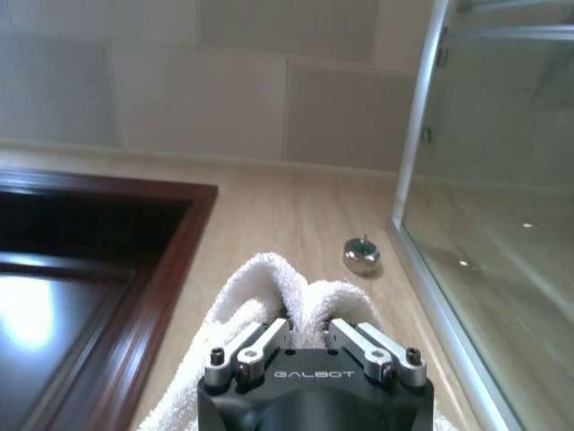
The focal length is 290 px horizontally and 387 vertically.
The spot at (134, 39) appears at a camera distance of 95 cm.
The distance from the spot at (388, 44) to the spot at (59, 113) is 116 cm.
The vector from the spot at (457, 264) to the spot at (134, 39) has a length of 106 cm.
